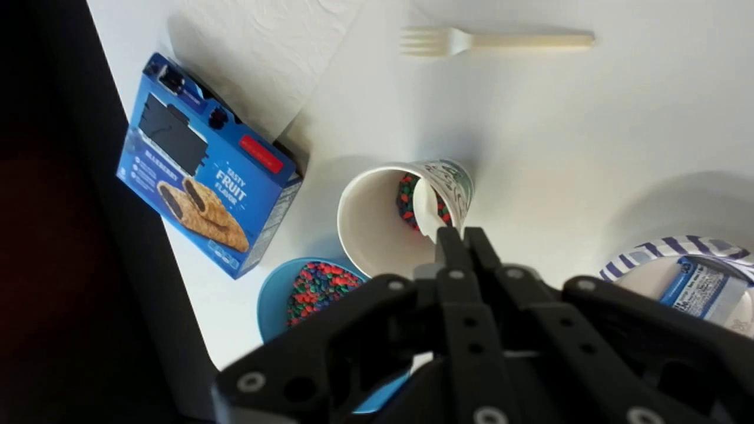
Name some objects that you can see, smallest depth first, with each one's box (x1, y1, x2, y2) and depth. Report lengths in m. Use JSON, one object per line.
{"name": "striped paper bowl", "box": [600, 236, 754, 282], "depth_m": 0.303}
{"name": "blue snack bar wrapper", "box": [660, 257, 749, 326], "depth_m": 0.333}
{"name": "paper cup", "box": [338, 160, 474, 277], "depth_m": 0.340}
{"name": "white plastic fork", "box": [401, 27, 595, 57], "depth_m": 0.373}
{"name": "small colorful candy", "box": [396, 173, 452, 231], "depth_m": 0.383}
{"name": "white paper napkin", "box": [167, 0, 364, 141], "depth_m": 0.437}
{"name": "small colorful candy", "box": [287, 262, 363, 328], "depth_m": 0.455}
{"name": "blue snack box", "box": [117, 53, 303, 279], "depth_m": 0.458}
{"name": "blue bowl", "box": [257, 257, 408, 413], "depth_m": 0.465}

